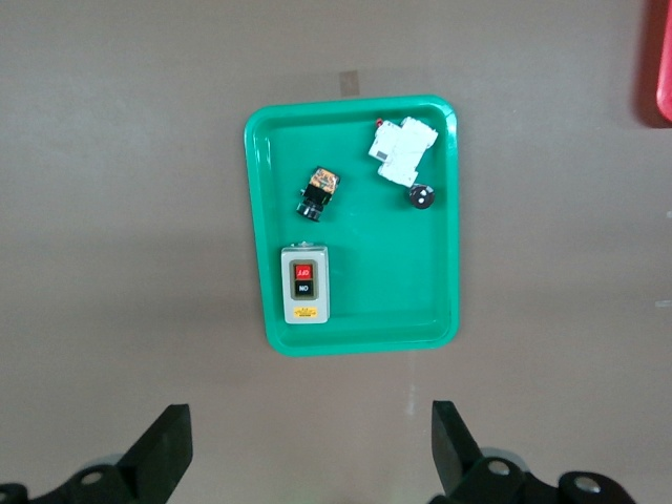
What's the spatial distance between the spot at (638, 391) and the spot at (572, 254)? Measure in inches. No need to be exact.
approx. 10 in
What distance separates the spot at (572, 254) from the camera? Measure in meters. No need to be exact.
approx. 0.56 m
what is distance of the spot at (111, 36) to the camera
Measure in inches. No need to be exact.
approx. 20 in
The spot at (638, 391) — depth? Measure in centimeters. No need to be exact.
approx. 60 cm
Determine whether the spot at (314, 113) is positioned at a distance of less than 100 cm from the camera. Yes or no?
yes
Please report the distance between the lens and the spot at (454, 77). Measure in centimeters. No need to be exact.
approx. 51 cm
